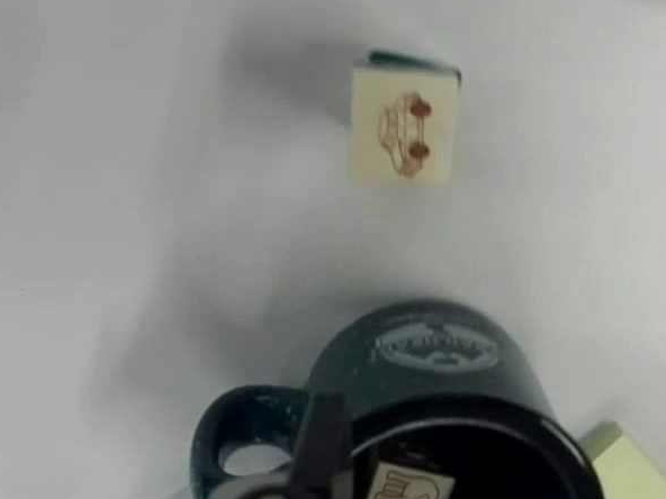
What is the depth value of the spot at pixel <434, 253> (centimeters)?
31.4 cm

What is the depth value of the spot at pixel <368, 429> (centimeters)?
23.2 cm

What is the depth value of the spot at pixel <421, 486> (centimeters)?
28.6 cm

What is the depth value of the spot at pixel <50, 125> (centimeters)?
30.1 cm

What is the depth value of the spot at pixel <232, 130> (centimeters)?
30.0 cm

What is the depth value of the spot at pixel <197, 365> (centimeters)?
32.9 cm

